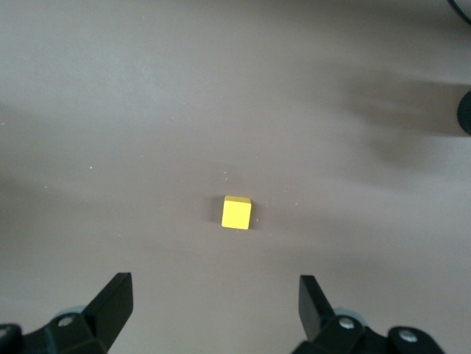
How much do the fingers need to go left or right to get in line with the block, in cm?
I need to move sideways to line up with the block, and the move is 1.4cm right.
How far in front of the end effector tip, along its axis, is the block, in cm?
The forward offset of the block from the gripper's fingertips along the gripper's pointing direction is 35.9cm.
